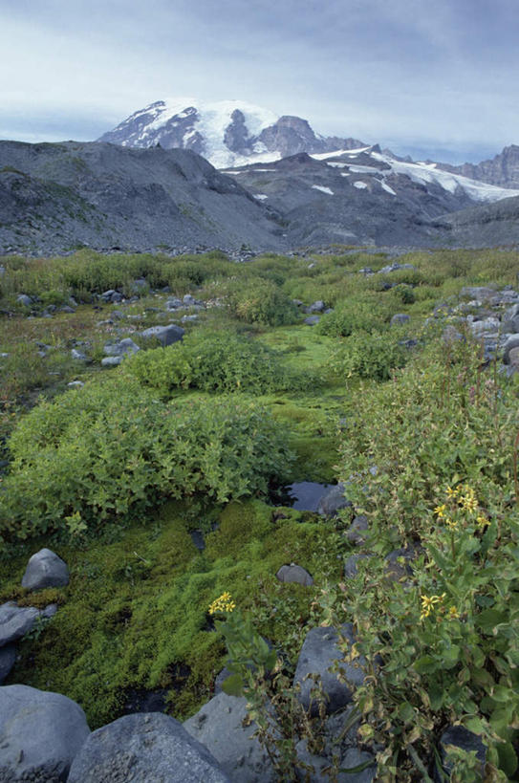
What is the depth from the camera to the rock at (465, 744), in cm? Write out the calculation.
Opposite edges: (441, 735), (485, 753)
Real size parallel to the image plane ≈ 20.6 cm
Apparent size = √((485 − 441)² + (753 − 735)²) = 48 px
Focal length ≈ 460 px
Distance from the camera = focal length × real size / apparent size = 460 × 20.6 / 48 = 197.4 cm
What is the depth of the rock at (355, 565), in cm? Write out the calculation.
Opposite edges: (365, 554), (346, 577)
Real size parallel to the image plane ≈ 25.3 cm
Apparent size = √((365 − 346)² + (577 − 554)²) = 30 px
Distance from the camera = focal length × real size / apparent size = 460 × 25.3 / 30 = 387.9 cm
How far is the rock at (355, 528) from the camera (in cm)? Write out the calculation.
Opposite edges: (357, 515), (357, 544)
Real size parallel to the image plane ≈ 25.9 cm
Apparent size = 544 − 515 = 29 px
Distance from the camera = focal length × real size / apparent size = 460 × 25.9 / 29 = 410.8 cm
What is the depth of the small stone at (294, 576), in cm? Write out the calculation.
Opposite edges: (276, 573), (313, 579)
Real size parallel to the image plane ≈ 31.3 cm
Apparent size = √((313 − 276)² + (579 − 573)²) = 37 px
Distance from the camera = focal length × real size / apparent size = 460 × 31.3 / 37 = 389.1 cm
